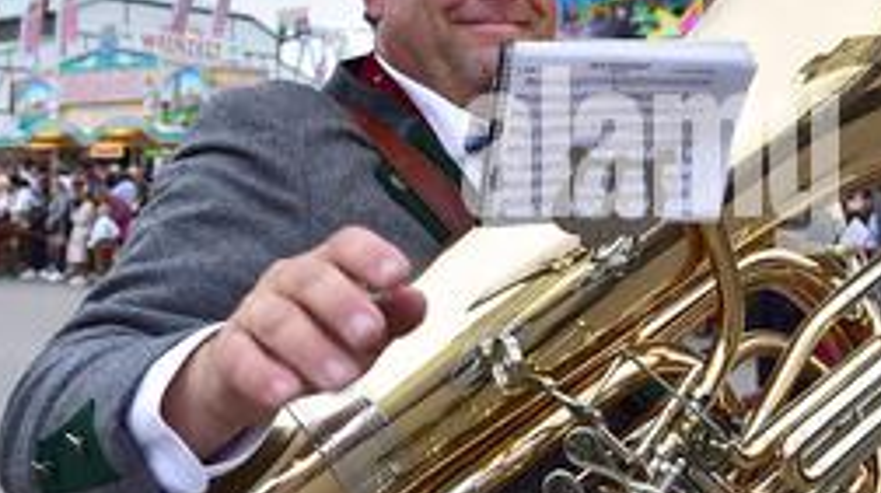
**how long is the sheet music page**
approximately 0.22 m

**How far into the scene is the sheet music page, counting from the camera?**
approximately 1.62 m

